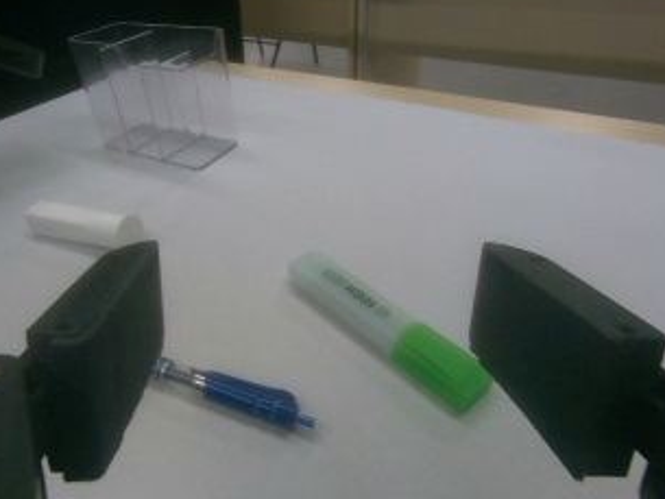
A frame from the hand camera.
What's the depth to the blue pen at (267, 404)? Around 201 mm.
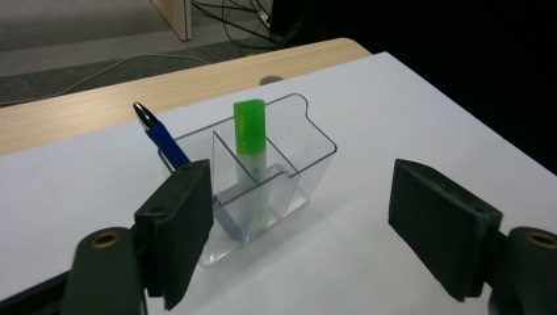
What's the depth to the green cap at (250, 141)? Around 219 mm.
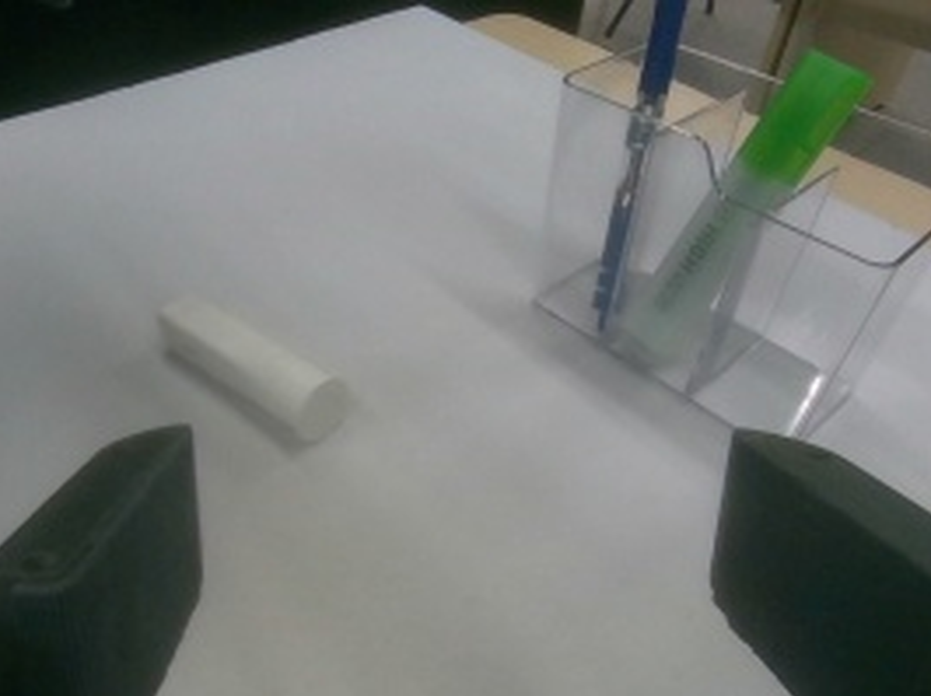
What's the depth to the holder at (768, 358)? Around 263 mm.
